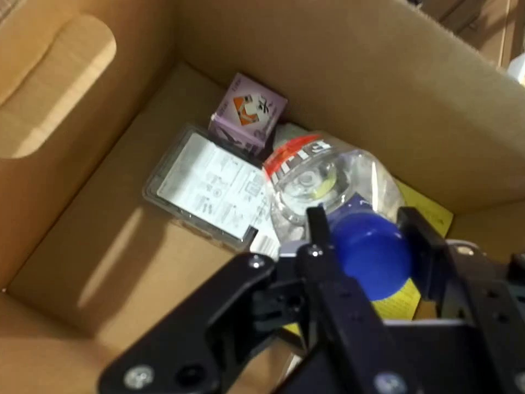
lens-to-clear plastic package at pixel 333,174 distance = 19.8 cm
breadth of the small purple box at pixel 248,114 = 5.8 cm
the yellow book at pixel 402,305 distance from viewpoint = 44.7 cm
